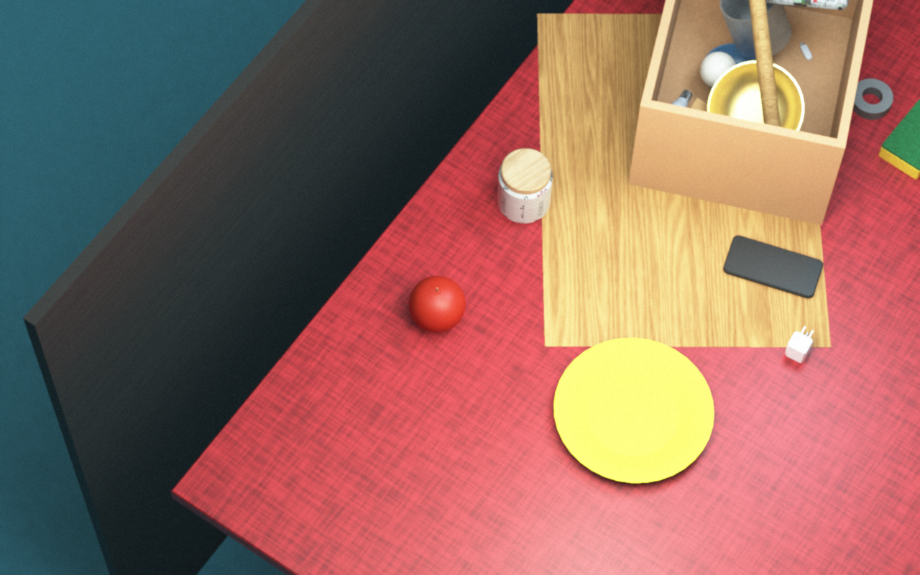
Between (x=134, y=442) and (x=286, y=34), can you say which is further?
(x=134, y=442)

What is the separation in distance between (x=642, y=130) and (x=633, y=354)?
33.0cm

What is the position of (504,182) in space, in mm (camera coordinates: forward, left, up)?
(3384, -66, 156)

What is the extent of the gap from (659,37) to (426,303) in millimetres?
522

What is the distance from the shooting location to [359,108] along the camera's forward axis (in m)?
3.597

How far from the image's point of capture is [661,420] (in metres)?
3.294

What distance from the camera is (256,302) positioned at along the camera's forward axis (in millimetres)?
3665

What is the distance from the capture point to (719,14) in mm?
3636

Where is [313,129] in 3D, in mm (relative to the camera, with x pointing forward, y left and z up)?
(3474, 224, 242)

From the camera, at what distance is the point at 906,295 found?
133.93 inches

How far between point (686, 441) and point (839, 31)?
0.775m

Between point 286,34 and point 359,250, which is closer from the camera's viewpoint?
point 286,34

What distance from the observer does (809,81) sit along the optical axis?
3.577 meters

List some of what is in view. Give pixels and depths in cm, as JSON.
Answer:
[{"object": "phone", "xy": [773, 267], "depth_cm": 341.2}, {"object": "plate", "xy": [633, 410], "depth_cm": 330.1}]

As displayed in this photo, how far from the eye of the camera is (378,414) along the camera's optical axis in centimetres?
329.7

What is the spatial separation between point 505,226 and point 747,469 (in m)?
0.527

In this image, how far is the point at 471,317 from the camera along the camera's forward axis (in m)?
3.375

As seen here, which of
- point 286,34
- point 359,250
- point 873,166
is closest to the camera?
point 286,34
